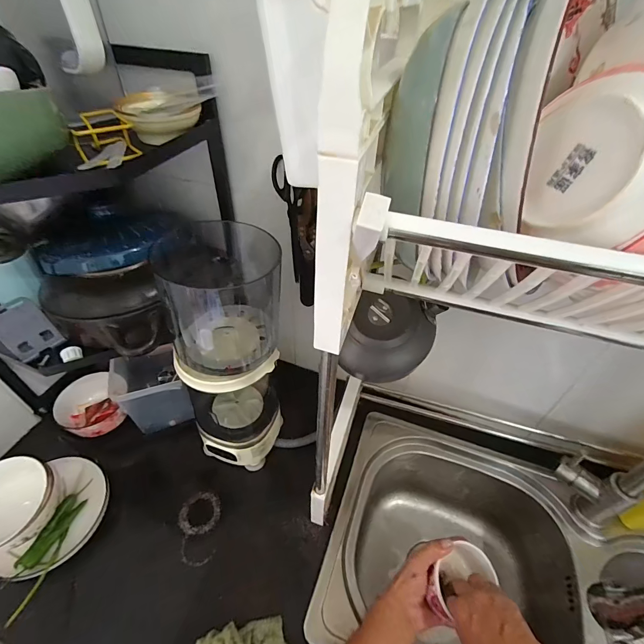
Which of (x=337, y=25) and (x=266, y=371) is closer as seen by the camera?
(x=337, y=25)

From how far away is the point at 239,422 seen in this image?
581 millimetres

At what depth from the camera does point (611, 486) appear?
1.740ft

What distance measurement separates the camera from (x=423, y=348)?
417mm

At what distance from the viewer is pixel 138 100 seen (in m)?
0.448

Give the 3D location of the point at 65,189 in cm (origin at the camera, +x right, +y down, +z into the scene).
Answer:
(-36.5, -18.8, 48.4)

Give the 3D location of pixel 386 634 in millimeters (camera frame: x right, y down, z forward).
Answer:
(81, 393, 430)

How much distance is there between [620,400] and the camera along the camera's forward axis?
58.5cm

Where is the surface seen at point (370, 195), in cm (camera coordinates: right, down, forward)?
(2.5, -6.6, 17.9)

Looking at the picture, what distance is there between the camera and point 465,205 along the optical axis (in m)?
0.194

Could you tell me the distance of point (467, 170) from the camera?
184mm

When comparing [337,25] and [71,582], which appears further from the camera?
[71,582]

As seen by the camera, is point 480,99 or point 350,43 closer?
point 350,43

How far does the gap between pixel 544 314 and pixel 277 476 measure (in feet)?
1.657

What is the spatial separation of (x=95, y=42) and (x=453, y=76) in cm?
41.2

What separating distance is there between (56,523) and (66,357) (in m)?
0.290

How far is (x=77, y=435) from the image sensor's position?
0.623 metres

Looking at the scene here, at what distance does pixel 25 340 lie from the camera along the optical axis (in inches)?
19.02

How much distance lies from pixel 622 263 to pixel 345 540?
1.803ft

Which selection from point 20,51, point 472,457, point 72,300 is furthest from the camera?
point 472,457

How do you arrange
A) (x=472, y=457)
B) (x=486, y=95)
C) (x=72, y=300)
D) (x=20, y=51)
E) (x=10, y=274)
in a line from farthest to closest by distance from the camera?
(x=472, y=457), (x=10, y=274), (x=72, y=300), (x=20, y=51), (x=486, y=95)

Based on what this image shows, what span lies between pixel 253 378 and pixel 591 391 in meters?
0.604

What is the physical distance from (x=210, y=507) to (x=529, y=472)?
1.883 feet
